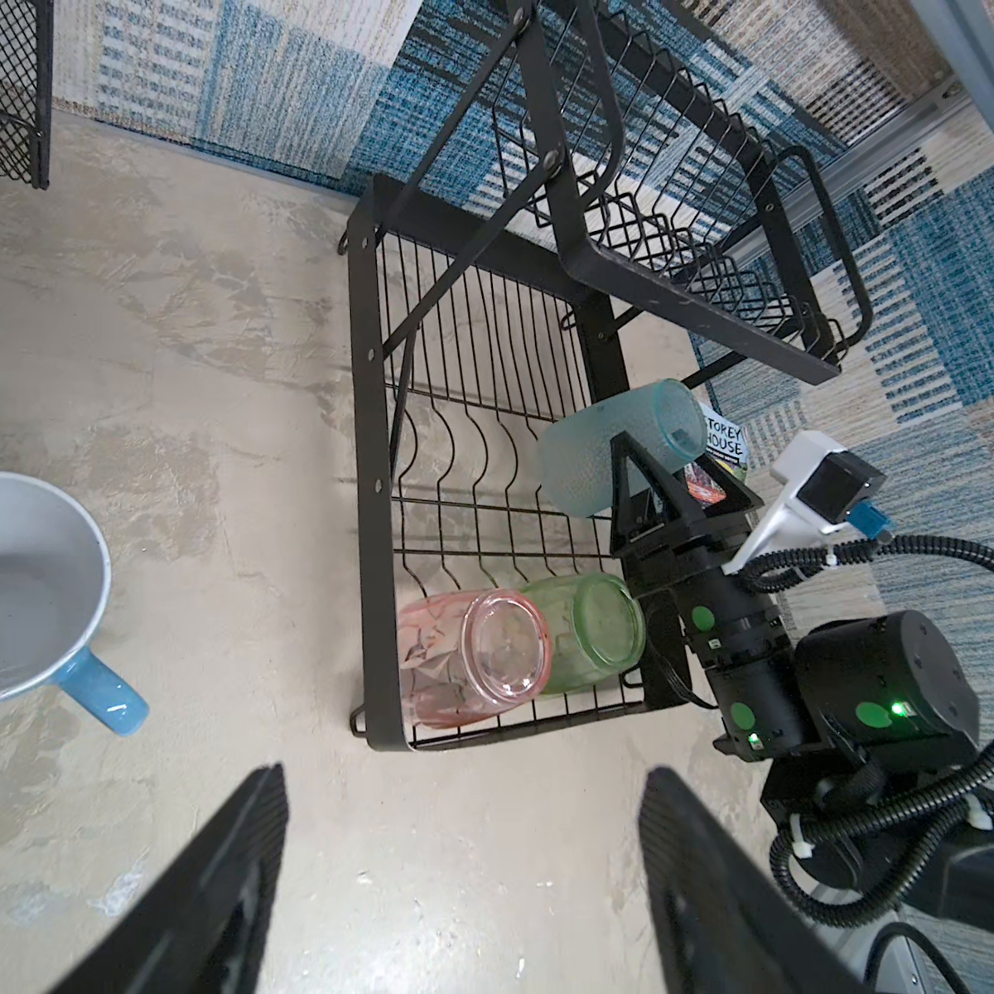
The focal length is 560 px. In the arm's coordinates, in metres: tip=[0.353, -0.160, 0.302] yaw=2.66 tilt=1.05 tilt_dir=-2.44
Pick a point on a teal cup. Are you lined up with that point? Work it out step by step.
Teal cup: at (594, 447)
Spot straight below the gripper: (181, 783)
Error right in the picture: about 0.227 m
Error up in the picture: about 0.217 m
Picture right, in the arm's axes = (cos(yaw), sin(yaw)) = (cos(2.66), sin(2.66)) = (-0.886, 0.463)
Picture up, in the arm's axes = (-sin(yaw), cos(yaw)) = (-0.463, -0.886)
Move = error right * picture right + error up * picture up = 0.227 * (-0.886, 0.463) + 0.217 * (-0.463, -0.886) = (-0.302, -0.087) m
New position = tip + move = (0.353, -0.160) + (-0.302, -0.087) = (0.051, -0.247) m
Length of the move = sqrt((-0.302)^2 + (-0.087)^2) = 0.314 m
Lined up (within 0.02 m)? 0.314 >= 0.02, so no
